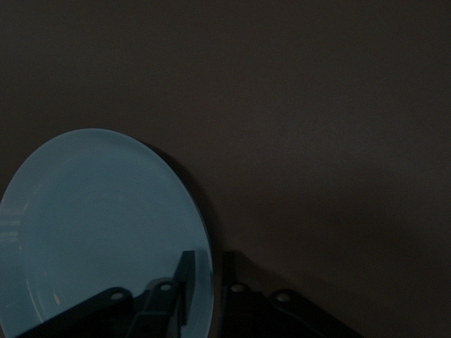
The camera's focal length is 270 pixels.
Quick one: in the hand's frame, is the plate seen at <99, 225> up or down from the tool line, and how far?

up: 1.8 centimeters

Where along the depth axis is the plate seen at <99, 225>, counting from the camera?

19.0 centimeters

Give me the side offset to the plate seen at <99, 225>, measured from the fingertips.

left: 7.9 centimeters

